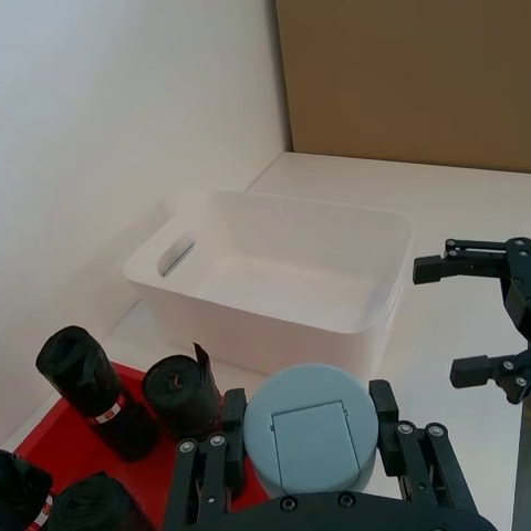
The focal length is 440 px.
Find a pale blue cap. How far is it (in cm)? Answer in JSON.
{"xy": [305, 425], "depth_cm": 16.4}
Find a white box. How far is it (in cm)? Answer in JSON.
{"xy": [279, 278], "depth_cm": 61.9}
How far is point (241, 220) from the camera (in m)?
0.61
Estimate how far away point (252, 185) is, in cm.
86.9
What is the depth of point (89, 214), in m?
0.53
